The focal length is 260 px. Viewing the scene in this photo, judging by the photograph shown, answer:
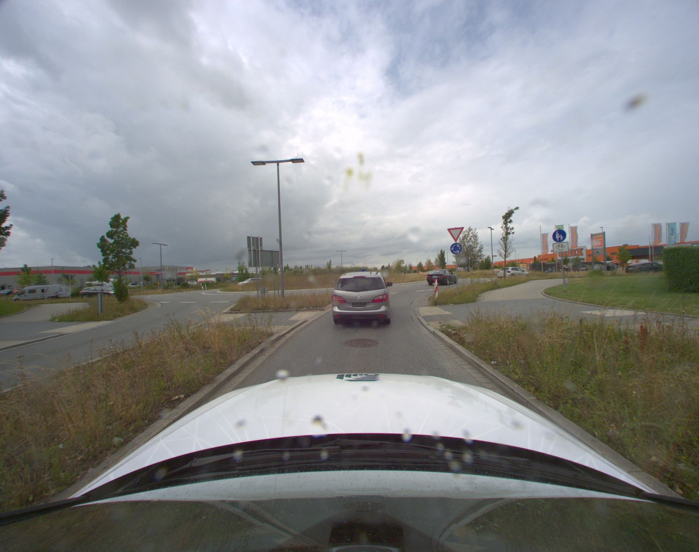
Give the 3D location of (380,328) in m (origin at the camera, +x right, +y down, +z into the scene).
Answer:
(0.73, 1.45, 7.13)

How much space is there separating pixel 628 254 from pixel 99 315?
8193cm

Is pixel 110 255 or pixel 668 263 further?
pixel 110 255

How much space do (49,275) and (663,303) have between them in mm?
114740

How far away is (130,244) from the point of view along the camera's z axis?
59.3 ft

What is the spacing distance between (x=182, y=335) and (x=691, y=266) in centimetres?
1606

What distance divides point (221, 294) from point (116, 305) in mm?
8801

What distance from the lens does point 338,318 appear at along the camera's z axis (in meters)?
7.32

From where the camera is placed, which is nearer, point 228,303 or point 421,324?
point 421,324

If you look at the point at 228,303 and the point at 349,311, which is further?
the point at 228,303

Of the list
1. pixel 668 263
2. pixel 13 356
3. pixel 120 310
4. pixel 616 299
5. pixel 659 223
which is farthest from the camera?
pixel 659 223

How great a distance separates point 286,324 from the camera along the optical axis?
26.2 feet

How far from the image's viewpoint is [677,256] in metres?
9.86

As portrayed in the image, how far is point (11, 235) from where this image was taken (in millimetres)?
12578

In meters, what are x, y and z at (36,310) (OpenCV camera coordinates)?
(-19.29, 2.14, 15.89)

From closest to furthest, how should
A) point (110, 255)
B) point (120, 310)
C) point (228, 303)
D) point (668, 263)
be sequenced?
point (668, 263) → point (120, 310) → point (228, 303) → point (110, 255)

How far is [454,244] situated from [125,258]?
72.0 ft

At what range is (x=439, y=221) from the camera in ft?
44.6

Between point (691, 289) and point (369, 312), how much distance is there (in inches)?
476

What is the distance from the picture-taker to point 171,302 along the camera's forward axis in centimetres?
1863

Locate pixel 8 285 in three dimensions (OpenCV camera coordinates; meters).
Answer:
(-96.90, 3.13, 73.26)

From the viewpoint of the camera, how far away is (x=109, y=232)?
17.5 metres

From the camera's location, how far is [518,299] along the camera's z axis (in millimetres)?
11217
